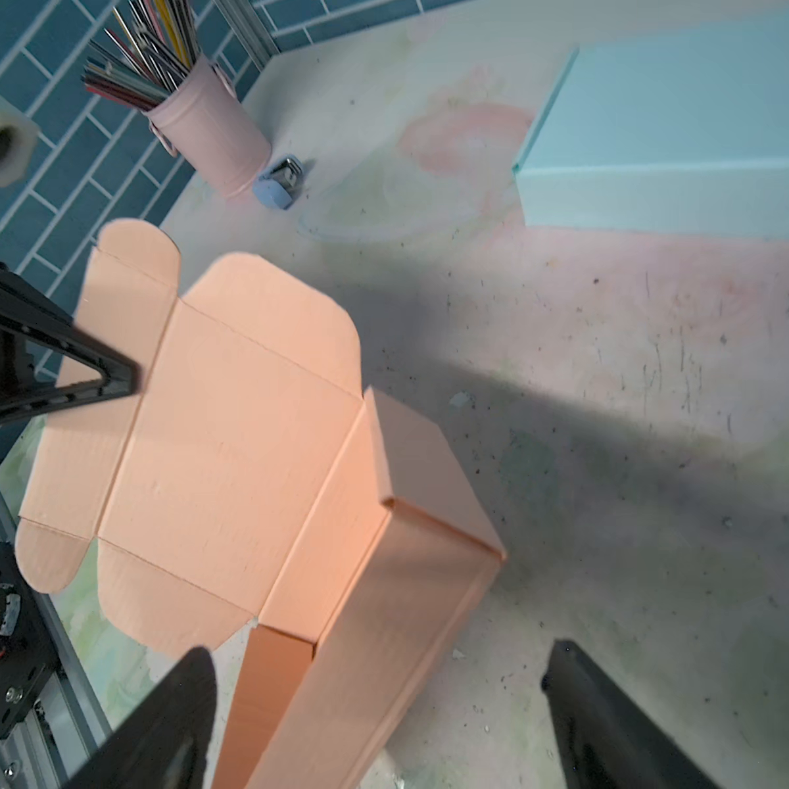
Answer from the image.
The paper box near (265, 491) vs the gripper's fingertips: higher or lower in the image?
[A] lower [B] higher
[B] higher
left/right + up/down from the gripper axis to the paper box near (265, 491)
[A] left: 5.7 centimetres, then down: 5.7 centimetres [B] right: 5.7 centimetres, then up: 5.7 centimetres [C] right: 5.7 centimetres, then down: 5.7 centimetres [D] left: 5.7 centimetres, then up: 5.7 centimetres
[A] left: 5.7 centimetres, then down: 5.7 centimetres
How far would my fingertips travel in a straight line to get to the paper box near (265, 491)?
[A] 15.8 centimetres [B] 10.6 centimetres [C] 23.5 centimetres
[A] 15.8 centimetres
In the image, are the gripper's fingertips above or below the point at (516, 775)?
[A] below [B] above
[B] above
